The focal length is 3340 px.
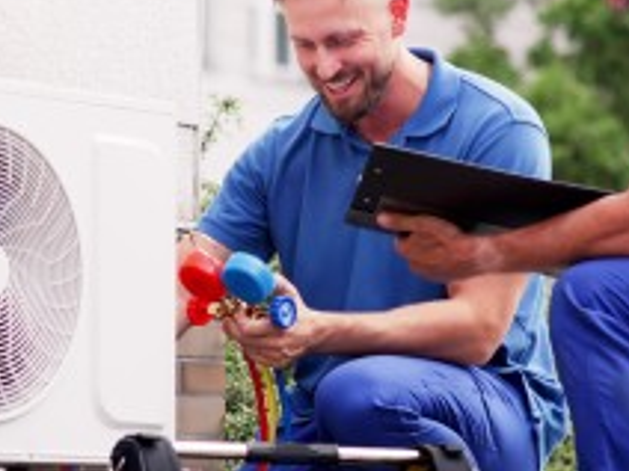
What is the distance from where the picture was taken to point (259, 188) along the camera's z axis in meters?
7.03

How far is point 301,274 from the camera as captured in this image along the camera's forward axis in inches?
273

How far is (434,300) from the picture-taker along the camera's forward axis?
672 centimetres

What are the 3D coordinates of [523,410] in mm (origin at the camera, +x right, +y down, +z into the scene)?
(429, 359, 6848)

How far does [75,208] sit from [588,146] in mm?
14172

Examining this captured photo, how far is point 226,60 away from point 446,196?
55.2 ft

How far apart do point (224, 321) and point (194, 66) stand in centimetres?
103

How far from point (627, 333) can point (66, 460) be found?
1.09 metres

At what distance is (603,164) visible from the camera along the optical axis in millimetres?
20268

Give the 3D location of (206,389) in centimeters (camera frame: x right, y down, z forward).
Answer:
(-24, 34, 743)

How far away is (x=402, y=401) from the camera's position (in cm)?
643

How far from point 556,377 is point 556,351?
2.50ft

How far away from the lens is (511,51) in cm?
2436

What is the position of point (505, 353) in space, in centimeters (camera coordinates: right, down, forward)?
(39, 24, 686)

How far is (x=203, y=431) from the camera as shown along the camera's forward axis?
7.40 metres

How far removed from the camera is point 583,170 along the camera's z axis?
20.5m

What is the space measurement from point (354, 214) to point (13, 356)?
689mm

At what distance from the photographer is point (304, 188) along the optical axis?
6.93m
